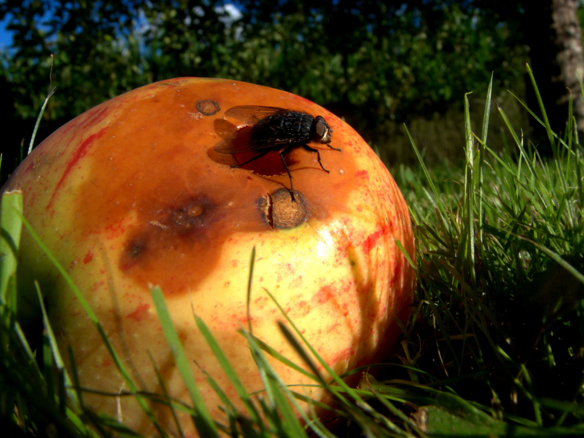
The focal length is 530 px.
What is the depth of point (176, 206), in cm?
4.5
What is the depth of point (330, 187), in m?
0.050
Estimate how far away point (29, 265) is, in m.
0.046
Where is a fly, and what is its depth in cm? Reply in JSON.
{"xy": [278, 133], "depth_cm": 5.1}
